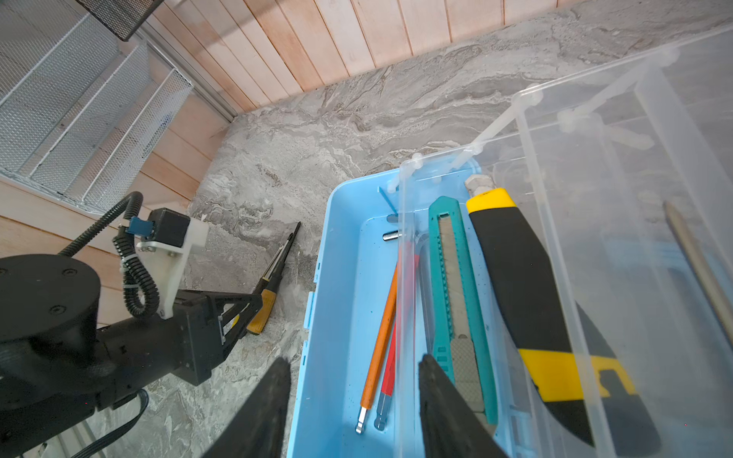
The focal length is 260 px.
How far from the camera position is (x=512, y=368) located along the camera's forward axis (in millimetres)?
145

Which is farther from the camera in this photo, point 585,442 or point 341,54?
point 341,54

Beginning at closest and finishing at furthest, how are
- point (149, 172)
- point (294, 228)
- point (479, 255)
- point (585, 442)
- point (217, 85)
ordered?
point (585, 442)
point (479, 255)
point (294, 228)
point (149, 172)
point (217, 85)

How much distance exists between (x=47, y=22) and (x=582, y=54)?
864 mm

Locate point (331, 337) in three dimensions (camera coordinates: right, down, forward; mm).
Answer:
(-17, 104, 252)

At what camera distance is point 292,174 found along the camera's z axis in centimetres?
47.5

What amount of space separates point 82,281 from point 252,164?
0.44 meters

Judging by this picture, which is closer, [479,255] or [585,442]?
[585,442]

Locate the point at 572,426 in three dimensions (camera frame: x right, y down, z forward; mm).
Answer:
(104, 87, 118)

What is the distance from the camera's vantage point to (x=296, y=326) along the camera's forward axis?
1.079ft

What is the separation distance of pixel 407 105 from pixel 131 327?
16.43 inches

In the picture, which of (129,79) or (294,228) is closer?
(294,228)

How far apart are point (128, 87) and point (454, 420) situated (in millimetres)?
763

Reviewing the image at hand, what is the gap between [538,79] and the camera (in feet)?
1.01

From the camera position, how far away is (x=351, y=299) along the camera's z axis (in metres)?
0.29

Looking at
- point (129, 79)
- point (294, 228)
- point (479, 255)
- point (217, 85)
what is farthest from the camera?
point (217, 85)

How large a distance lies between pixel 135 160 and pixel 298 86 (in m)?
0.38

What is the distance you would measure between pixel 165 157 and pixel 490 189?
760 millimetres

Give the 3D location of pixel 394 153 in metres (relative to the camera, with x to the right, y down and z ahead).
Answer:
(0.066, -0.098, 0.372)

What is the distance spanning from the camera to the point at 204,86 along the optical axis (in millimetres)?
699

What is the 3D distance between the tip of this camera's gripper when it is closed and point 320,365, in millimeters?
158

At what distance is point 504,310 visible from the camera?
0.15 meters

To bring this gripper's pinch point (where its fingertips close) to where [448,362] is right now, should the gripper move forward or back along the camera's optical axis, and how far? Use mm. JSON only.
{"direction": "forward", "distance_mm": 61}

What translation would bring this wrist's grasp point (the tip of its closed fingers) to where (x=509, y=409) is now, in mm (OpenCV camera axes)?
(90, 45, 47)

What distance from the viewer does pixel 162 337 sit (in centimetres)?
22.0

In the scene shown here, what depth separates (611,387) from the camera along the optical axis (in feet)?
0.38

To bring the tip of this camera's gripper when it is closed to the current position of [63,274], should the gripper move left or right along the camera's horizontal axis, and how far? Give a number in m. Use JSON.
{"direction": "left", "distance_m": 0.171}
